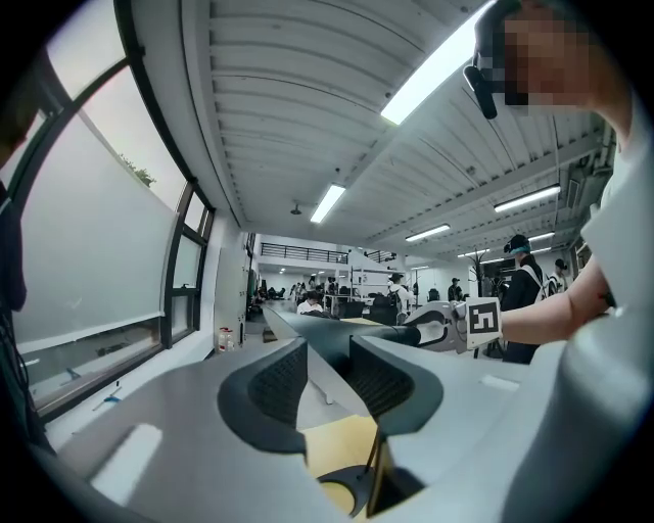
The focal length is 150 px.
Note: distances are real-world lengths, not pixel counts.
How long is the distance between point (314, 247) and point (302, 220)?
132.6cm

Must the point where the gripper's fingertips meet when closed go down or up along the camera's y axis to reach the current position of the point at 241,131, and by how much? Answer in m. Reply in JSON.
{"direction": "up", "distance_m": 1.538}

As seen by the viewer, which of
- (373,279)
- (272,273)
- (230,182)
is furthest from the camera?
(272,273)

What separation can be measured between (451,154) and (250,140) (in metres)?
2.480

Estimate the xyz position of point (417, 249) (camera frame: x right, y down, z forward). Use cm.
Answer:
(278.5, -38.2, 432.7)

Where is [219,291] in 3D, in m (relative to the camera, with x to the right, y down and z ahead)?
(-1.807, 0.498, 2.289)

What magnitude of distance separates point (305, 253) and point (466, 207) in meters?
4.224

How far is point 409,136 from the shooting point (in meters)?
1.314

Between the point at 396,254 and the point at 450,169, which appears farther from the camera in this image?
the point at 396,254

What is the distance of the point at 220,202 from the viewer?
7.622 feet

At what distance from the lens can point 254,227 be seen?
378.0 cm

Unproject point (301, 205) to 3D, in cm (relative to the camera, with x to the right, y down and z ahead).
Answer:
(-49.8, -115.7, 303.9)

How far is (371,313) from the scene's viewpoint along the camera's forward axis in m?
2.378

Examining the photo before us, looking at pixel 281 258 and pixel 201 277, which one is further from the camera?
pixel 281 258

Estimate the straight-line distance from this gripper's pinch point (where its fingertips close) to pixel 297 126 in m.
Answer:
1.954

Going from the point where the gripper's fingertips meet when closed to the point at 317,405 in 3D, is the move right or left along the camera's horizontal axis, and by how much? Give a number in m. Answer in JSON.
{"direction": "left", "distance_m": 0.103}

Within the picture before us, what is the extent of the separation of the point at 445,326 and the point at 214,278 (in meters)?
2.959

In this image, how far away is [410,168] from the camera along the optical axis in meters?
1.791

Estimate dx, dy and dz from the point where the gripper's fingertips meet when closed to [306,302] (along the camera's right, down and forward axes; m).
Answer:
(-0.380, 0.697, 2.671)

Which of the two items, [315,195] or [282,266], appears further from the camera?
[282,266]

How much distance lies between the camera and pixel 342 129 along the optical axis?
4.418ft

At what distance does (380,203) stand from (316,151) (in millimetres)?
1641

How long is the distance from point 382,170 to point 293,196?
161.1 cm

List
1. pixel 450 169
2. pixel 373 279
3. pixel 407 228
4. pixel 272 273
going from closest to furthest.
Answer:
1. pixel 450 169
2. pixel 407 228
3. pixel 373 279
4. pixel 272 273

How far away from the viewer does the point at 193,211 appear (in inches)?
76.59

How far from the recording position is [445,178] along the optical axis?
72.27 inches

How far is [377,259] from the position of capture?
481.7 cm
